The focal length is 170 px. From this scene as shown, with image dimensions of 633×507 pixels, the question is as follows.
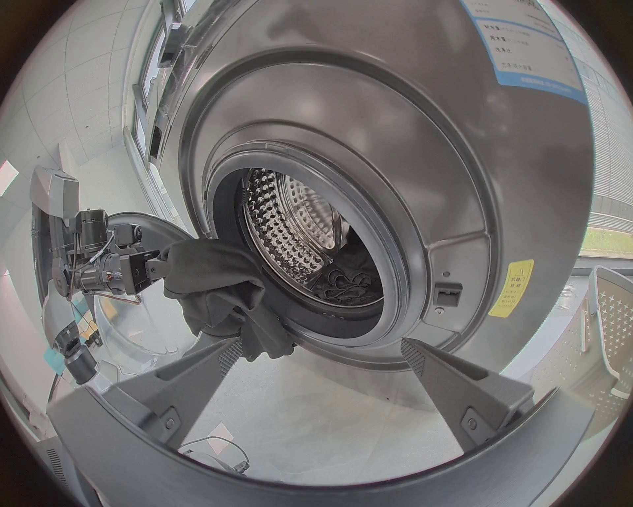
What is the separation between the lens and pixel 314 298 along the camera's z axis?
0.36 m

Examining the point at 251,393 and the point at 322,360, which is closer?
the point at 322,360

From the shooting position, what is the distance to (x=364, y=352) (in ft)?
0.80

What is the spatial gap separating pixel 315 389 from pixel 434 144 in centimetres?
63.0

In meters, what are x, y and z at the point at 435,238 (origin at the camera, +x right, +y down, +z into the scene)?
(0.075, -0.010, 0.097)

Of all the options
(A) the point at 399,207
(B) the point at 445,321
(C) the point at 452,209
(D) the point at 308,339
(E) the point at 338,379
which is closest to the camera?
(C) the point at 452,209

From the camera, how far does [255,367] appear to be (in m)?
0.59

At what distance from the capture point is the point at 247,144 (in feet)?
0.41

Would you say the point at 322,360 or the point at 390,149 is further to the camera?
the point at 322,360

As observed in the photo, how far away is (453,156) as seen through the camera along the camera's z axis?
2.51 inches

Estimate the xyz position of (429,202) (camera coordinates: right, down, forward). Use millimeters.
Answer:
(65, -29, 86)

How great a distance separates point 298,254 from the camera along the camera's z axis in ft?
1.38

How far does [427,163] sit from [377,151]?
28 millimetres

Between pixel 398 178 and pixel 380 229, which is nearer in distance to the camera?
pixel 398 178

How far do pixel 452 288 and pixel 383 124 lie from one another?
12.0cm

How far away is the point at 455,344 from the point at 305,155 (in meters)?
0.21

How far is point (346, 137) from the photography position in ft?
0.29

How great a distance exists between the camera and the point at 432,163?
0.07 m

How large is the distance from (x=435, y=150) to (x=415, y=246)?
64 mm

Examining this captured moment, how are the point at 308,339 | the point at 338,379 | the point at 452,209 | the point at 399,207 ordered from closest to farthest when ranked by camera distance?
the point at 452,209 → the point at 399,207 → the point at 308,339 → the point at 338,379

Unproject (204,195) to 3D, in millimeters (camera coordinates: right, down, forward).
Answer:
(-162, -84, 213)

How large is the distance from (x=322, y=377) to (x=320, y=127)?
0.63 meters

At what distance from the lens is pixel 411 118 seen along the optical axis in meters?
0.06
